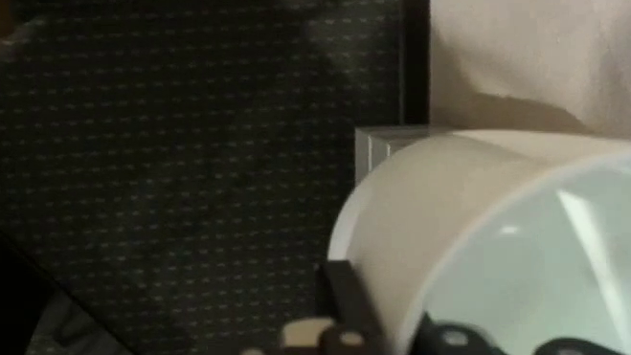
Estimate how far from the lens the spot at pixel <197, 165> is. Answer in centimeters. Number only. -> 114.4
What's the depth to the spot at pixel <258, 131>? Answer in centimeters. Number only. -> 115.3
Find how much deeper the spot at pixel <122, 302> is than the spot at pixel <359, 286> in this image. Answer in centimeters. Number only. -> 100.5
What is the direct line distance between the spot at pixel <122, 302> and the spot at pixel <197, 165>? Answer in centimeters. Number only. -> 27.1
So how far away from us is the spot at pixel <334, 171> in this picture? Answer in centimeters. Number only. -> 119.6
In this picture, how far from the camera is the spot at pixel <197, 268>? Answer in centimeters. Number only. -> 117.9
